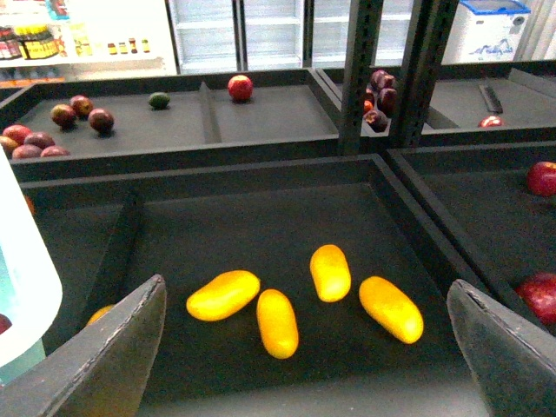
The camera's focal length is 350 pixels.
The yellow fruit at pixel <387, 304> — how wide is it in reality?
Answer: approx. 59 millimetres
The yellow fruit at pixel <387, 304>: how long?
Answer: approx. 118 millimetres
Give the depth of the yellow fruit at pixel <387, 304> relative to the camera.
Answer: approx. 524 millimetres
